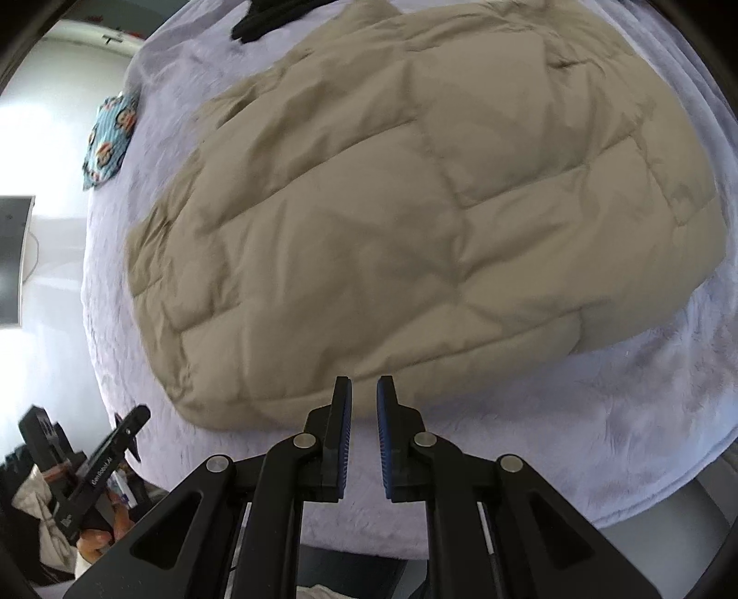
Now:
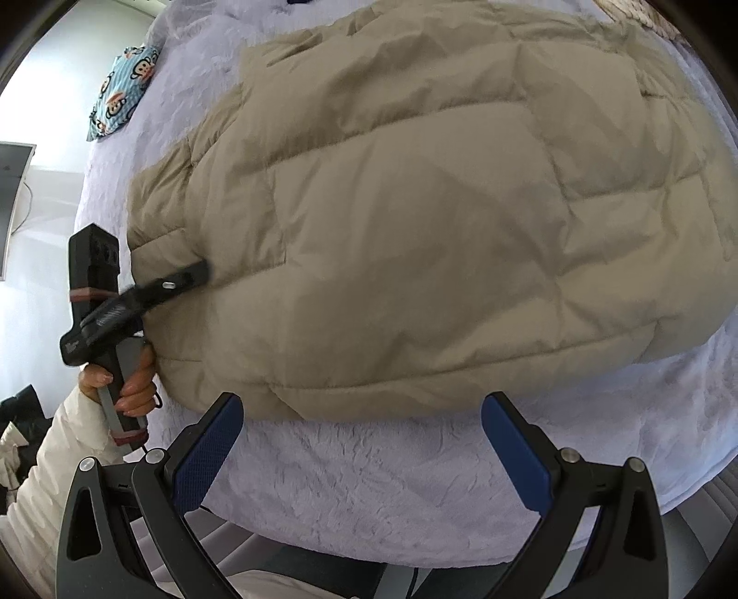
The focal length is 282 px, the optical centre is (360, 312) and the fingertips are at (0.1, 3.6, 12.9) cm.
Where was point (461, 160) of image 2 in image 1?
[353, 200]
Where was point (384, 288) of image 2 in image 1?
[308, 318]
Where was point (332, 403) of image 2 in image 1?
[293, 409]
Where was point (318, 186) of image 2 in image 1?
[254, 242]
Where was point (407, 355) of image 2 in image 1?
[336, 366]
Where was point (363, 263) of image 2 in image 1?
[288, 300]
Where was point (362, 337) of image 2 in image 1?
[300, 359]
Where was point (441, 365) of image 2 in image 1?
[363, 372]
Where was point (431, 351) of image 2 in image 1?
[352, 362]
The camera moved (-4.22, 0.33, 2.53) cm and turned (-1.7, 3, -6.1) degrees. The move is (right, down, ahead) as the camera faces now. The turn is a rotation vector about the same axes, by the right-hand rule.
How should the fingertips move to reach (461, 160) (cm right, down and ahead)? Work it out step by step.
Same point in image 1: (353, 200)
Lens distortion: too large to triangulate
Depth ≈ 9.1 cm
Right of the camera ≈ 3.8 cm
Down from the camera ≈ -5.8 cm
From the fingertips = (right, down, depth) − fingertips = (3.8, -5.8, 9.1) − (0.1, 3.6, 12.9) = (3.7, -9.4, -3.8) cm
If I closed now, would that point be between the fingertips? no
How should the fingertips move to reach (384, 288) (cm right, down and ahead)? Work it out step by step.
Same point in image 1: (308, 318)
Lens distortion: small
Without the rotation = (308, 318) rotated by (1.7, -3, 6.1) degrees = (293, 303)
Disparity in x = 293 − 384 = -91 px
Pixels from centre = 293 − 360 = -67 px
Depth = (focal length × move right − pixels from centre × move ahead) / disparity = (282 × (-4.22) − (-67) × 2.53) / (-91) = (-1190.04 − (-169.51)) / (-91) = -1020.53 / (-91) = 11.2 cm
Right of the camera = (x − centre x) × depth / focal length = (384 − 360) × 11.2 / 282 = 1.0 cm
Down from the camera = (y − centre y) × depth / focal length = (288 − 312) × 11.2 / 282 = -1.0 cm
From the fingertips = (right, down, depth) − fingertips = (1.0, -1.0, 11.2) − (0.1, 3.6, 12.9) = (0.9, -4.6, -1.7) cm
If I closed now, would that point be between the fingertips? no
